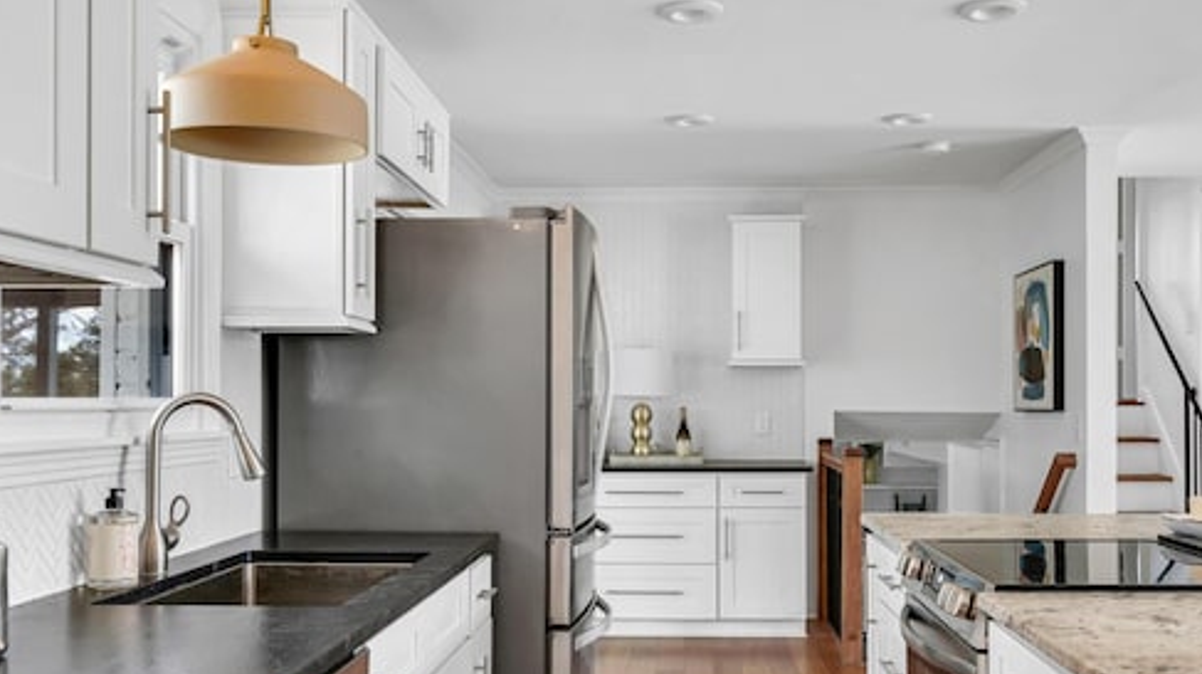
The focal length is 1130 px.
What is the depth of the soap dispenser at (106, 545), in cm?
213.1
